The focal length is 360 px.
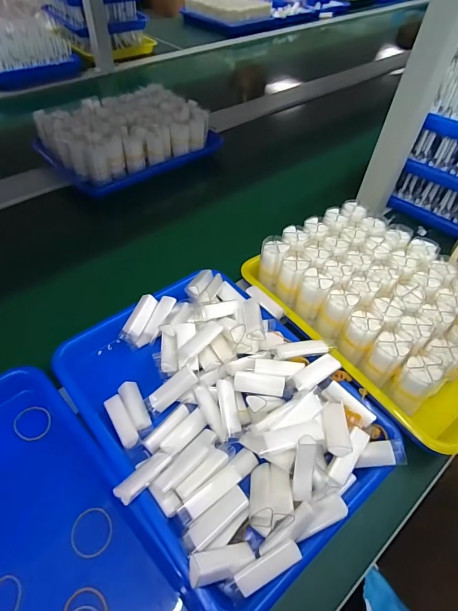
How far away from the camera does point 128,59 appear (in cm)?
117.5

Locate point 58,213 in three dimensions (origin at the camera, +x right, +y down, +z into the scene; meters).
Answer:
(-0.276, -0.146, 0.583)

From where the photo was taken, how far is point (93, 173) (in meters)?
0.67

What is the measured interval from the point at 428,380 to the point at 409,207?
415 millimetres

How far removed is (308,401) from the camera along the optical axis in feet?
1.18

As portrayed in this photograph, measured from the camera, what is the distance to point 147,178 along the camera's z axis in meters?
0.71

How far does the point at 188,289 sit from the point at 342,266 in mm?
195

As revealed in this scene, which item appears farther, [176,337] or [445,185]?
[445,185]

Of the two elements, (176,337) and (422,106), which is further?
(422,106)

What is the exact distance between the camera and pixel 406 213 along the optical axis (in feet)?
2.18

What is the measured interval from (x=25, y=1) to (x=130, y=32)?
71.7 cm

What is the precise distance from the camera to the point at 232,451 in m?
0.35

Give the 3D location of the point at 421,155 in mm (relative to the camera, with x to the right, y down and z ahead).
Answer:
(317, -244, 613)

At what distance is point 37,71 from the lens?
1.00 m

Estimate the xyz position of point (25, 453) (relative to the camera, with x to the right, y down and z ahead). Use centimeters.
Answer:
(-21.3, 15.6, 36.5)

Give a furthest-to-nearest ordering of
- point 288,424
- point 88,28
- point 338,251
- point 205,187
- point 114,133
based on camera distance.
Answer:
point 88,28
point 205,187
point 114,133
point 338,251
point 288,424

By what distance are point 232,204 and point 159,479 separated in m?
0.62

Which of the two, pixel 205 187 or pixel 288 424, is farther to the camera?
pixel 205 187

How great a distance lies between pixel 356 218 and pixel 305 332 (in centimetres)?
19.8

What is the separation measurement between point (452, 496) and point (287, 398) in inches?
16.17

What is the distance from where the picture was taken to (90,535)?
0.32 metres

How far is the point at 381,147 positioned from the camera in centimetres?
56.4

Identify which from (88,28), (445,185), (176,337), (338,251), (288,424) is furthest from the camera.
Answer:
(88,28)
